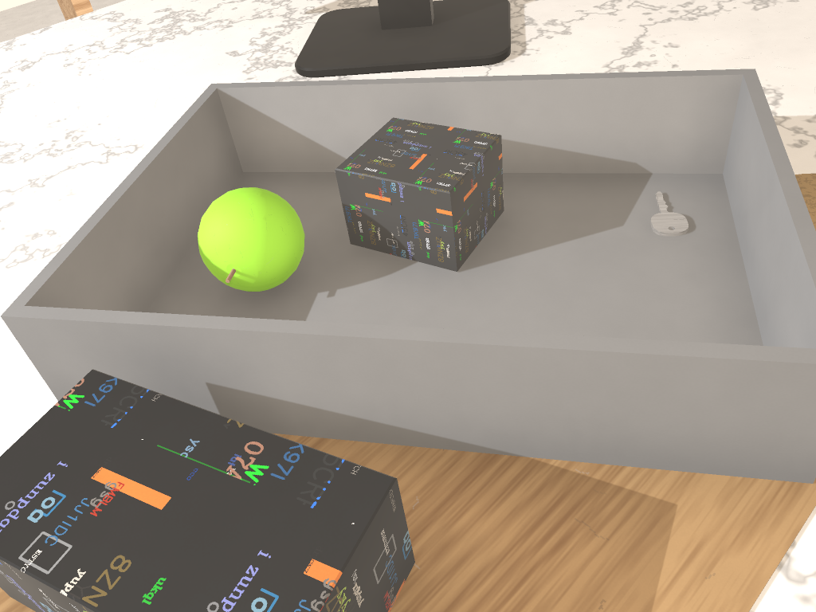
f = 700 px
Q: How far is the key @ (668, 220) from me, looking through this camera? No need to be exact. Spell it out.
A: forty-five centimetres
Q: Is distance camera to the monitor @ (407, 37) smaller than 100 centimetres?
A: yes
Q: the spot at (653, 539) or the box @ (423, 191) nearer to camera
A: the spot at (653, 539)
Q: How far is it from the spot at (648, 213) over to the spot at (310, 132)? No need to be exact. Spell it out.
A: twenty-five centimetres
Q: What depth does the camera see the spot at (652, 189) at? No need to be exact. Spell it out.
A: forty-nine centimetres
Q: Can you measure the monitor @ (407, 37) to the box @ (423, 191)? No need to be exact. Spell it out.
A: thirty-eight centimetres
